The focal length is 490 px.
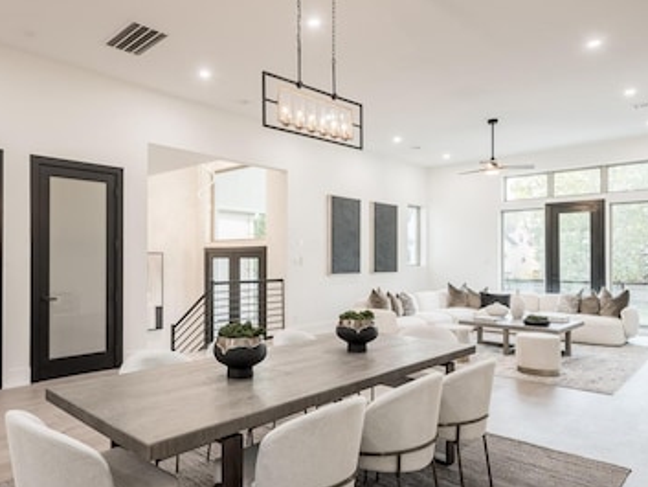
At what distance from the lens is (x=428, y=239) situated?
38.2 ft

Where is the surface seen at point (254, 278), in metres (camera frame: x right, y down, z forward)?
(-1.31, 0.64, 8.74)

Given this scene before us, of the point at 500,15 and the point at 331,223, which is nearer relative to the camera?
the point at 500,15

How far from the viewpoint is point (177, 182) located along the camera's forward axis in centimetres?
1001

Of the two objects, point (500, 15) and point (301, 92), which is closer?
point (301, 92)

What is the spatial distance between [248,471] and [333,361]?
3.17ft

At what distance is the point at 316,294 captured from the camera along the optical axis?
830 cm

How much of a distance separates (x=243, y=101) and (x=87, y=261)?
2925 mm

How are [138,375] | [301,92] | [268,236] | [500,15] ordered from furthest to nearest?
[268,236], [500,15], [301,92], [138,375]

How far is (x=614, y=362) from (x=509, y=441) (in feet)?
12.0

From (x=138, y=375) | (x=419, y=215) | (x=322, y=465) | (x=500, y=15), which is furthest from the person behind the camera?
(x=419, y=215)

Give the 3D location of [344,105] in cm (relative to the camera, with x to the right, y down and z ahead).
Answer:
(10, -90, 334)

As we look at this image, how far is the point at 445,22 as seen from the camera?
470cm

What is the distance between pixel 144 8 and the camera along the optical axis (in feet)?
13.1

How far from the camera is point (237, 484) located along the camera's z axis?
178 cm

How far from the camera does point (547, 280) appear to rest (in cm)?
1019

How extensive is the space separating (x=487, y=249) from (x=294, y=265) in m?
4.81

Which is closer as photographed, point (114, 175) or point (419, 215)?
point (114, 175)

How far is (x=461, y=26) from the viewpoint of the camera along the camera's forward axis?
4799 mm

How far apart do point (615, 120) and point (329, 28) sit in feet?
18.5

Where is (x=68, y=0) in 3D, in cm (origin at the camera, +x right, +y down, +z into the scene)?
(-209, -197, 379)

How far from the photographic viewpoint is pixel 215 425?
1.67m

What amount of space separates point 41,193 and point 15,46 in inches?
56.9
